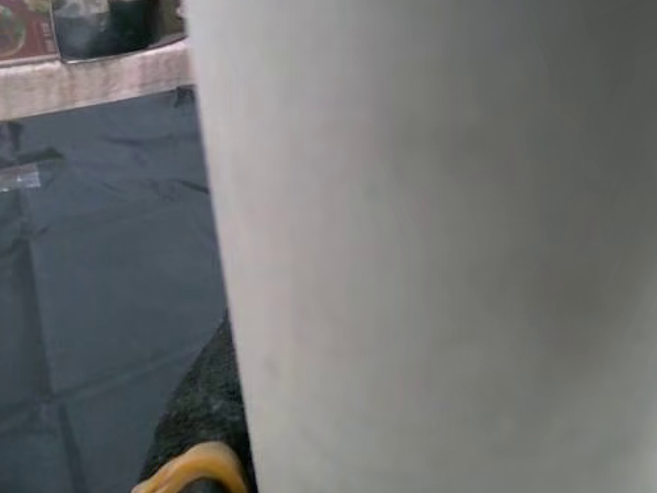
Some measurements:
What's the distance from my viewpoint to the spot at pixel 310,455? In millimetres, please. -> About 65 millimetres
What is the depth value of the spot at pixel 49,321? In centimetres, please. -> About 33.7 centimetres
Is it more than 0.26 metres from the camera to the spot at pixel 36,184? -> Yes
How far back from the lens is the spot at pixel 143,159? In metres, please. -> About 0.536 metres
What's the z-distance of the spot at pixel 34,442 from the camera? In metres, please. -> About 0.265 metres
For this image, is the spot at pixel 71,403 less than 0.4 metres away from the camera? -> Yes
